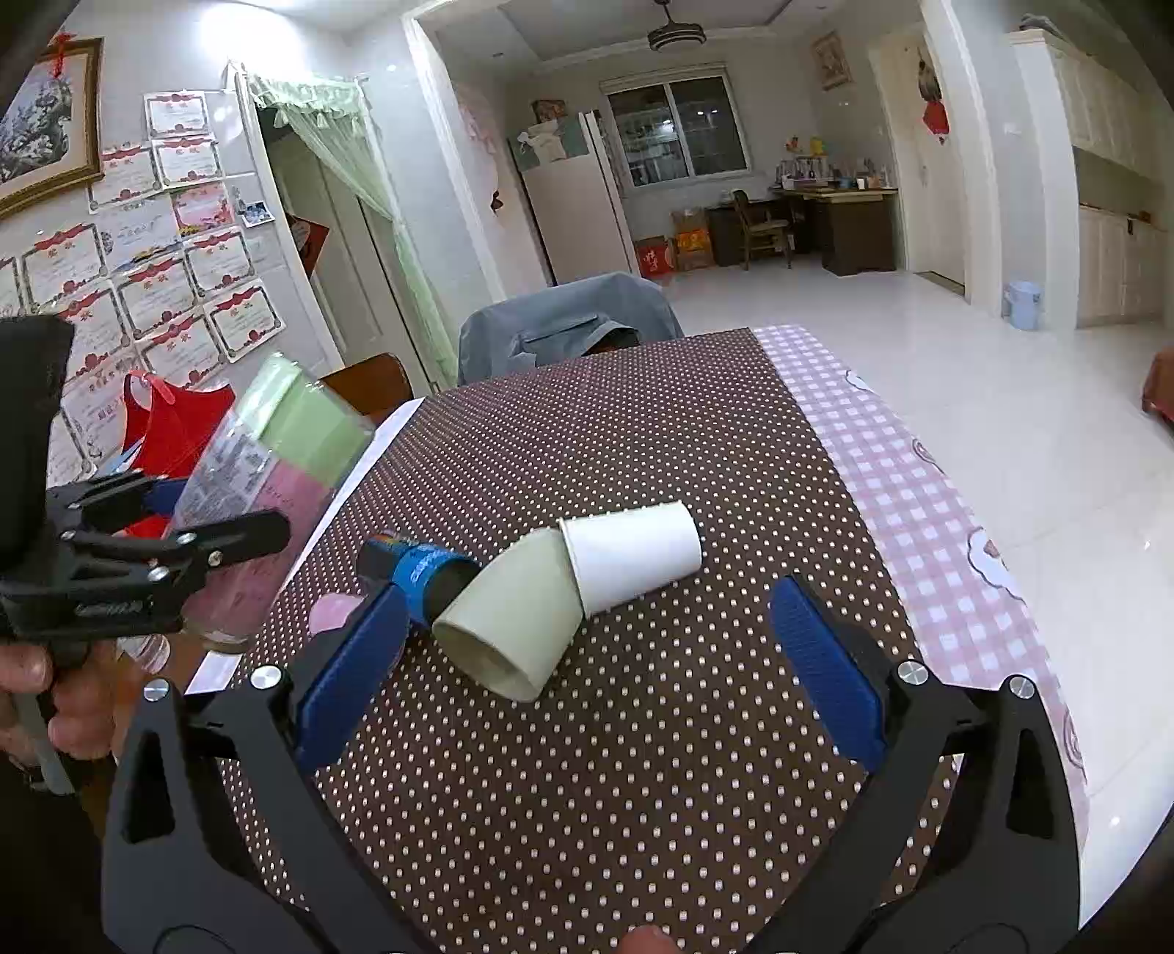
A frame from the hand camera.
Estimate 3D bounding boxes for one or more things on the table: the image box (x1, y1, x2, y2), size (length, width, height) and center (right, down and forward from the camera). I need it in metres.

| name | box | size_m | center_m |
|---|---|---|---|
| white paper cup | [431, 528, 583, 702] | [0.108, 0.074, 0.075] | [-0.039, 0.099, 0.277] |
| white paper cup | [559, 501, 702, 617] | [0.089, 0.042, 0.067] | [0.034, 0.059, 0.306] |

